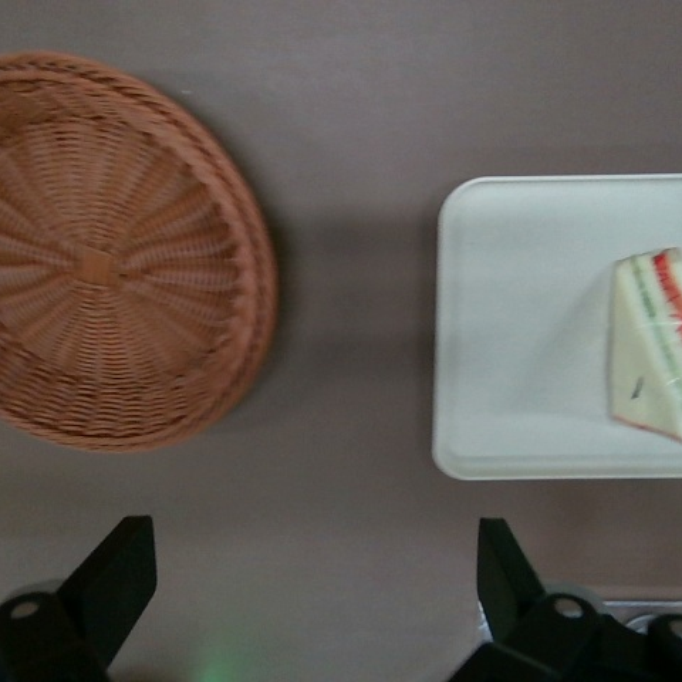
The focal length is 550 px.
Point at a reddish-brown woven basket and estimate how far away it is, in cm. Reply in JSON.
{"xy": [91, 266], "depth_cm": 43.8}
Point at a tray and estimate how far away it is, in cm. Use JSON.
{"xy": [530, 245], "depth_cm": 43.2}
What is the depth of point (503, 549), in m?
0.126
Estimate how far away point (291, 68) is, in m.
0.391
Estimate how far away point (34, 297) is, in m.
0.449
